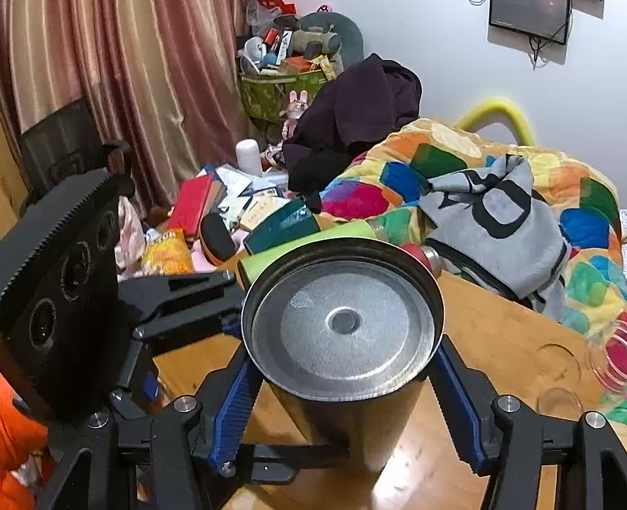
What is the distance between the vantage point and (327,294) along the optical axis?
10.9cm

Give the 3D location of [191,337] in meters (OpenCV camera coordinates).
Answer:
(-0.066, 0.043, 0.156)

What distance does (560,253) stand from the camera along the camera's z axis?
1.408 ft

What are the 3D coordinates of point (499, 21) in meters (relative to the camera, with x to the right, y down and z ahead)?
(0.862, -1.155, 1.017)

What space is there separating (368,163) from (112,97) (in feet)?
4.774

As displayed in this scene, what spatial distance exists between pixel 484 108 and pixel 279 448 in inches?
71.88

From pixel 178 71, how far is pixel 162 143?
42.7 centimetres

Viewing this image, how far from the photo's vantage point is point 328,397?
0.089m

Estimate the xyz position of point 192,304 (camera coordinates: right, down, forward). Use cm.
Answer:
(-7.1, 2.8, 17.2)

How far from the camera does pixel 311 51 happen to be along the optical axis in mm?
1609

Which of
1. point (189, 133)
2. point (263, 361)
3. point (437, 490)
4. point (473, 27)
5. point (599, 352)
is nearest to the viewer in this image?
point (263, 361)

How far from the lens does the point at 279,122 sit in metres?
1.875

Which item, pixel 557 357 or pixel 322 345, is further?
pixel 557 357

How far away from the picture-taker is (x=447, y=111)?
5.224 ft

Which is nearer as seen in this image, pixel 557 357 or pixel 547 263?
pixel 557 357

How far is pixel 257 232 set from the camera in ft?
1.300

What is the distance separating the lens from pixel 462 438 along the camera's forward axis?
0.220ft

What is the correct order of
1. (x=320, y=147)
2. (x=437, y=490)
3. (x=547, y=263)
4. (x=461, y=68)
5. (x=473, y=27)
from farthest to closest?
(x=461, y=68) → (x=473, y=27) → (x=320, y=147) → (x=547, y=263) → (x=437, y=490)

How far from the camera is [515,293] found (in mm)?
432

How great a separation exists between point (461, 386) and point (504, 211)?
0.551 m

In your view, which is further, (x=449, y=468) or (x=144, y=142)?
(x=144, y=142)

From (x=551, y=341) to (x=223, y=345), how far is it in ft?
1.272

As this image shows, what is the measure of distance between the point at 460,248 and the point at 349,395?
18.06 inches
